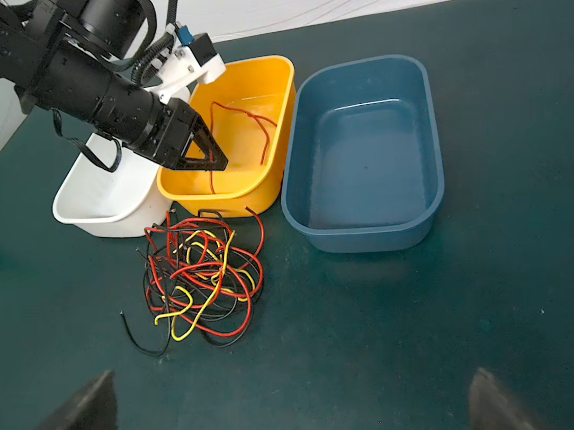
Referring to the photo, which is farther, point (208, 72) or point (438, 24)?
point (438, 24)

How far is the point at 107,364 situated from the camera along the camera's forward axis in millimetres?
429

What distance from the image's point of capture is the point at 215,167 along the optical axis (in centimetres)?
44.2

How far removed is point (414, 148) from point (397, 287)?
6.63 inches

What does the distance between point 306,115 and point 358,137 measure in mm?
75

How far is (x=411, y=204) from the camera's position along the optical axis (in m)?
0.40

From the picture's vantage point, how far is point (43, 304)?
1.670ft

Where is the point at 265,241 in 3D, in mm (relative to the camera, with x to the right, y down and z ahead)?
(-26, 29, 444)

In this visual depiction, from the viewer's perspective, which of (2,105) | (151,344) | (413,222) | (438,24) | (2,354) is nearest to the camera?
(413,222)

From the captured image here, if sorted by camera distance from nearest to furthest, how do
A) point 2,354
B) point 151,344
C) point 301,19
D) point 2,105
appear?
point 151,344, point 2,354, point 301,19, point 2,105

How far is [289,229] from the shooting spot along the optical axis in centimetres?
44.1

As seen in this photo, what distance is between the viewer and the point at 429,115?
381 millimetres

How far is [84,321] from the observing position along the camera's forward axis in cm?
47.0

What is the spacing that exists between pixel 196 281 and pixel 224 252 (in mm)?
43

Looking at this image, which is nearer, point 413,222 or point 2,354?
point 413,222

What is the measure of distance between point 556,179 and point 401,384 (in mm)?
254

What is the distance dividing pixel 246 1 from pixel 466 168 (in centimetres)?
51.4

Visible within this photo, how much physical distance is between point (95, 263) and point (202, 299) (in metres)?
0.20

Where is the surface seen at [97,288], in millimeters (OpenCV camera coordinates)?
(-255, 92, 492)

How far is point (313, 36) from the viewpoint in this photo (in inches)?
25.05

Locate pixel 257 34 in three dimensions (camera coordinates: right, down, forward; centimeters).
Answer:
(-6.0, -35.3, 71.7)

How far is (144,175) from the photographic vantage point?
1.902 ft

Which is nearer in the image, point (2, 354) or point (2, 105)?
point (2, 354)
